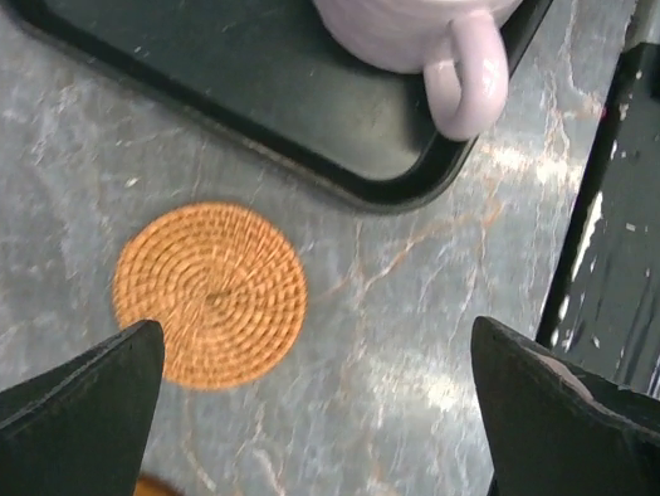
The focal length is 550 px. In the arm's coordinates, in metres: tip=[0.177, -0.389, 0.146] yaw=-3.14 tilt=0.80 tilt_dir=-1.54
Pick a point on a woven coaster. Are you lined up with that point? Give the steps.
Woven coaster: pixel (210, 293)
Going straight down, the gripper lands at: (323, 278)
Offset right in the picture ~ -0.058 m
Offset up in the picture ~ -0.008 m
Picture right, in the arm's axes = (cos(yaw), sin(yaw)) = (cos(-3.14), sin(-3.14)) = (-1.000, -0.002)
Picture up, in the arm's axes = (-sin(yaw), cos(yaw)) = (0.002, -1.000)
Move = offset right * picture right + offset up * picture up = -0.058 * (-1.000, -0.002) + (-0.008) * (0.002, -1.000) = (0.058, 0.008) m
Target = tip + move = (0.177, -0.389) + (0.058, 0.008) = (0.235, -0.381) m
Length of the move = sqrt(0.058**2 + 0.008**2) = 0.059 m
Lined up (within 0.02 m)? 0.059 >= 0.02, so no
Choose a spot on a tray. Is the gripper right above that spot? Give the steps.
Tray: pixel (352, 184)
Going straight down, the gripper lands at: (323, 278)
Offset right in the picture ~ 0.015 m
Offset up in the picture ~ 0.047 m
Picture right, in the arm's axes = (cos(yaw), sin(yaw)) = (cos(-3.14), sin(-3.14)) = (-1.000, -0.002)
Picture up, in the arm's axes = (-sin(yaw), cos(yaw)) = (0.002, -1.000)
Move = offset right * picture right + offset up * picture up = 0.015 * (-1.000, -0.002) + 0.047 * (0.002, -1.000) = (-0.015, -0.047) m
Target = tip + move = (0.177, -0.389) + (-0.015, -0.047) = (0.162, -0.436) m
Length of the move = sqrt((-0.015)**2 + (-0.047)**2) = 0.049 m
Lined up (within 0.02 m)? 0.049 >= 0.02, so no
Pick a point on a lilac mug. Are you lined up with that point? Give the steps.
Lilac mug: pixel (428, 16)
Going straight down, the gripper lands at: (323, 278)
Offset right in the picture ~ 0.040 m
Offset up in the picture ~ 0.104 m
Picture right, in the arm's axes = (cos(yaw), sin(yaw)) = (cos(-3.14), sin(-3.14)) = (-1.000, -0.002)
Picture up, in the arm's axes = (-sin(yaw), cos(yaw)) = (0.002, -1.000)
Move = offset right * picture right + offset up * picture up = 0.040 * (-1.000, -0.002) + 0.104 * (0.002, -1.000) = (-0.040, -0.104) m
Target = tip + move = (0.177, -0.389) + (-0.040, -0.104) = (0.137, -0.493) m
Length of the move = sqrt((-0.040)**2 + (-0.104)**2) = 0.111 m
Lined up (within 0.02 m)? 0.111 >= 0.02, so no
